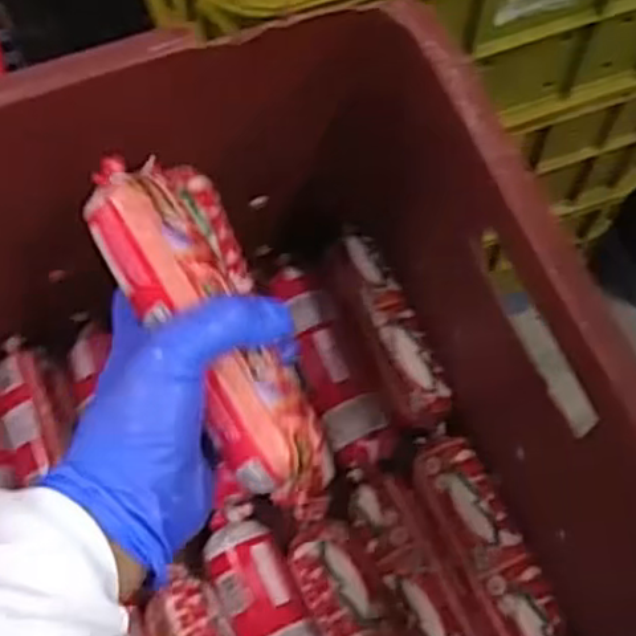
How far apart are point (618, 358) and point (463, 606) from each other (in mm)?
211

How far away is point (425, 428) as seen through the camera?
553mm

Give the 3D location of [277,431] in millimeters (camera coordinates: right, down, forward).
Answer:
(-16, 45, 375)

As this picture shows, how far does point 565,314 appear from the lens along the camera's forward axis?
37.3 centimetres

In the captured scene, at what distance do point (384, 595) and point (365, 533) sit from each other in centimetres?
3.5

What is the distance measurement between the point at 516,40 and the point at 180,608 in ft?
1.553

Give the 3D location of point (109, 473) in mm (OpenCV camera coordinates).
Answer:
(-77, 58, 351)

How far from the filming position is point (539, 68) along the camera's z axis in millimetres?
767

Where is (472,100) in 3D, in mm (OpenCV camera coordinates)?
(69, -98, 404)

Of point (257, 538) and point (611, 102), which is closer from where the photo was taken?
point (257, 538)

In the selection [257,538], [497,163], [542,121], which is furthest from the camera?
[542,121]

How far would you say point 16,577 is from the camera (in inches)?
12.70

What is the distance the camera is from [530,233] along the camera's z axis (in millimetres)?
379

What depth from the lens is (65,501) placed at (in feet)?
1.137

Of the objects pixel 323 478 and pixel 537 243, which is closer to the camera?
pixel 537 243

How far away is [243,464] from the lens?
0.376m

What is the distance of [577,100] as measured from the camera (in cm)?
80.9

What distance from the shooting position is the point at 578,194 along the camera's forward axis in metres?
1.007

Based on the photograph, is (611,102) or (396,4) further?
(611,102)

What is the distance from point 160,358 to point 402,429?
0.735 ft

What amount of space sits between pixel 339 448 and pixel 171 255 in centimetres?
20.5

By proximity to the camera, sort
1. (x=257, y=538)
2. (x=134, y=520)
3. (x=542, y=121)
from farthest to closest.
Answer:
(x=542, y=121), (x=257, y=538), (x=134, y=520)

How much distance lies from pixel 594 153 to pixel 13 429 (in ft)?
2.115
